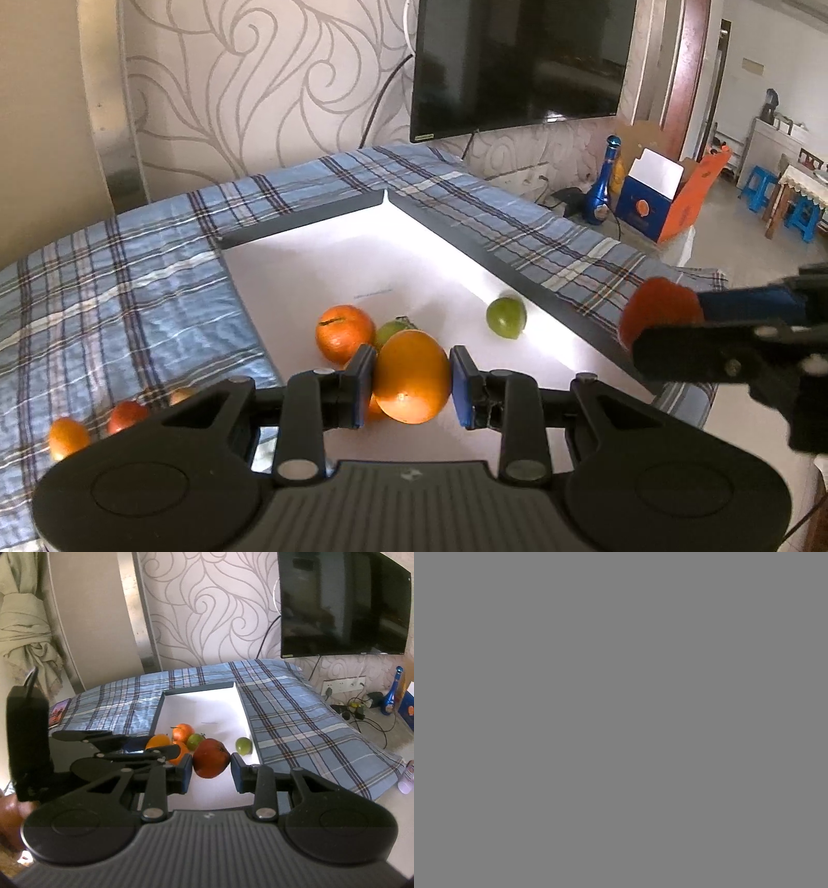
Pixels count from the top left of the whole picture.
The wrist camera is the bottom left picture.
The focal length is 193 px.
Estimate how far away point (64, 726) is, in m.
0.445
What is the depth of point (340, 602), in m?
0.520
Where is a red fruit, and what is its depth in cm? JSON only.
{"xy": [211, 762], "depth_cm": 13.4}
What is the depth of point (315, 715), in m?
0.365
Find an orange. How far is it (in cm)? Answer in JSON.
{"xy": [158, 742], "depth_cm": 23.0}
